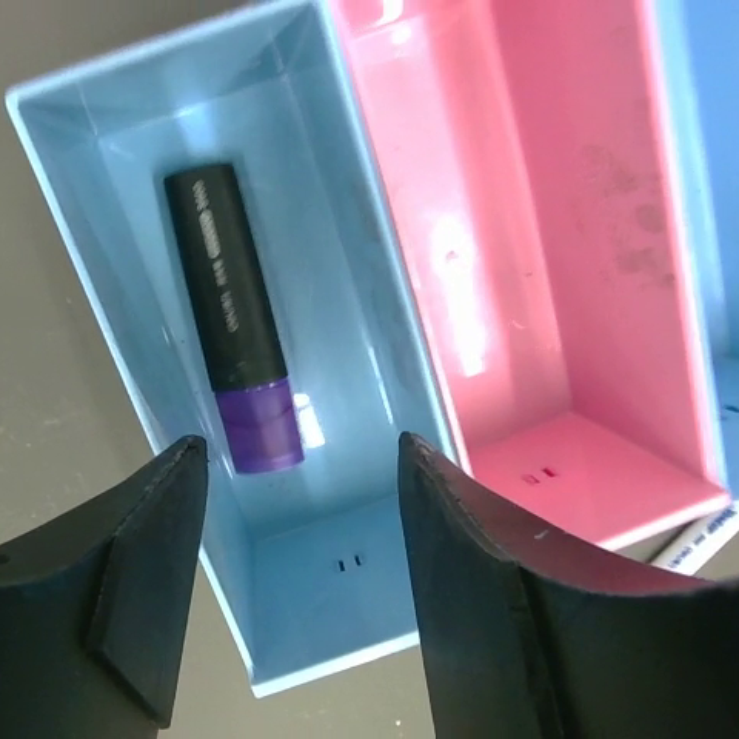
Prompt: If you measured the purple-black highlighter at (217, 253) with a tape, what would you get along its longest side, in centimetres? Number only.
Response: 10.4

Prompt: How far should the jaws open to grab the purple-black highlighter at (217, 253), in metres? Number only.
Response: 0.025

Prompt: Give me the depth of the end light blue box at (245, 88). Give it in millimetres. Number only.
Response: 196

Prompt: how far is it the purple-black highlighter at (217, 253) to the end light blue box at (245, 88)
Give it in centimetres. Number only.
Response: 5.5

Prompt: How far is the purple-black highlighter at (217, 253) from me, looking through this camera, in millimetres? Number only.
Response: 194

